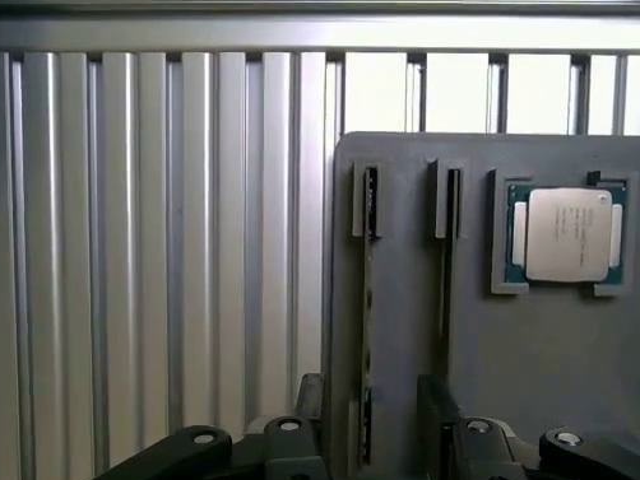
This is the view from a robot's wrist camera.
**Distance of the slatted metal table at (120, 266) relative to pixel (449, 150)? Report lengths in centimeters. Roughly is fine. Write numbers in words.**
seventeen centimetres

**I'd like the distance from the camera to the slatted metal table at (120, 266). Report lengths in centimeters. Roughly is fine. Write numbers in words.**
twenty-six centimetres

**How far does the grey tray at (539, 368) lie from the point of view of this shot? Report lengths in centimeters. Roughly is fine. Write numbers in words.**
twenty-four centimetres

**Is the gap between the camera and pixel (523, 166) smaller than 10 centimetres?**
no

